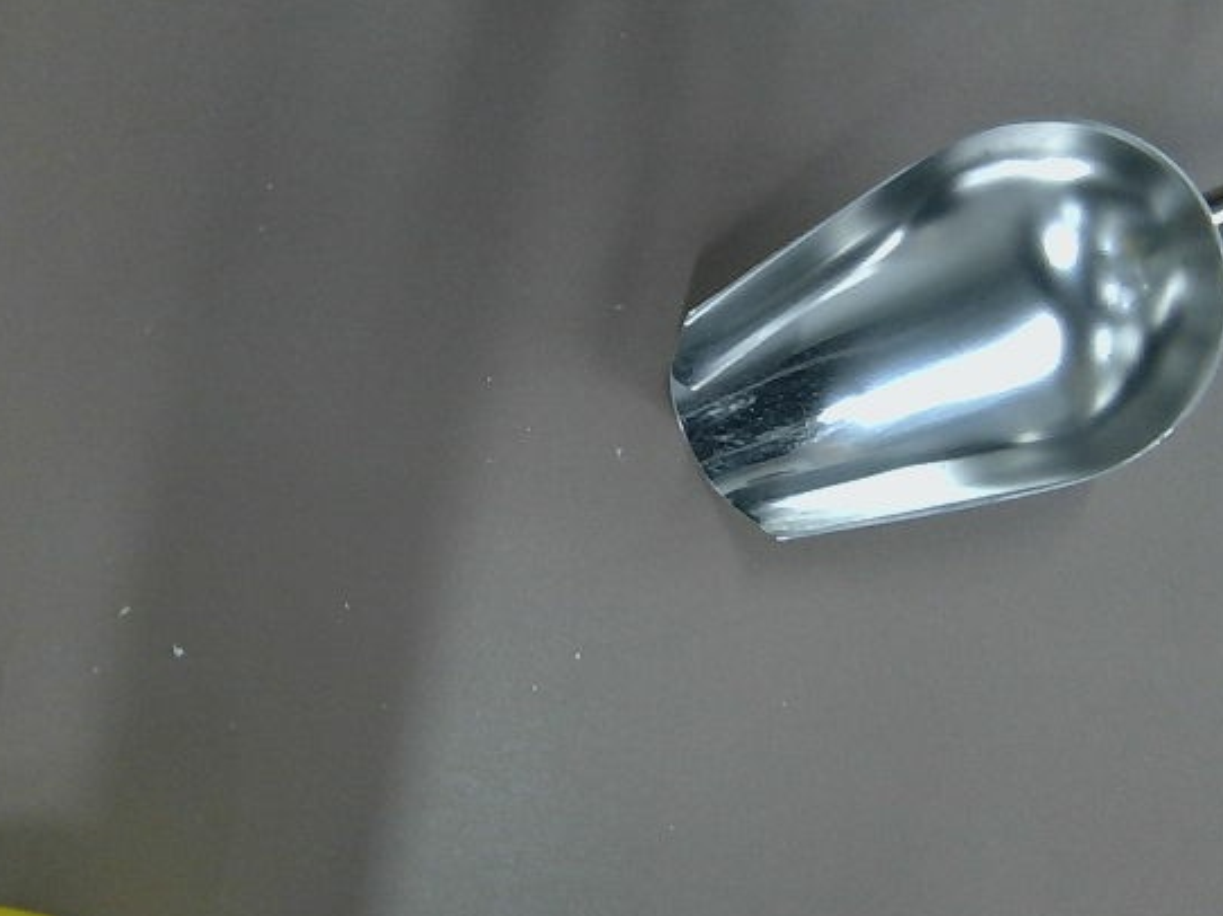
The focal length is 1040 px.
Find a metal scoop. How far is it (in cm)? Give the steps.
Position in the image: (1000, 326)
Opposite edges: (997, 129), (1070, 481)
Apparent span = √((1070 − 997)² + (481 − 129)²) = 359 px
Real span ≈ 9.5 cm
Distance = focal length × real span / apparent span = 1040 × 9.5 / 359 = 27.5 cm
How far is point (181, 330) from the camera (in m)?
0.299
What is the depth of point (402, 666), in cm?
31.1
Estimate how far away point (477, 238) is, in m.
0.302
